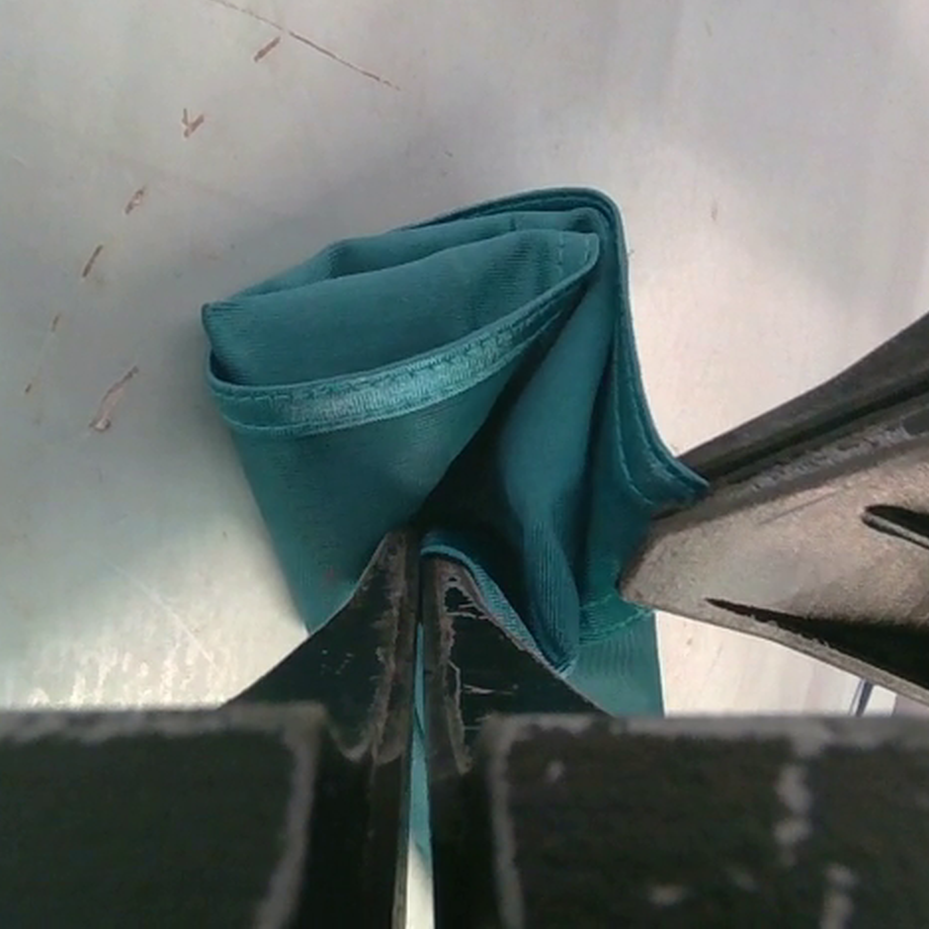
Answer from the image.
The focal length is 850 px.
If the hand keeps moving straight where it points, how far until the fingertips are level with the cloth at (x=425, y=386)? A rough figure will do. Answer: 1 cm.
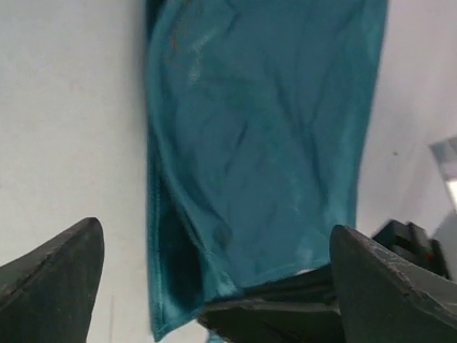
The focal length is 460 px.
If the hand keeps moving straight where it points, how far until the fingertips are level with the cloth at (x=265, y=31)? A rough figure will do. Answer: 17 cm.
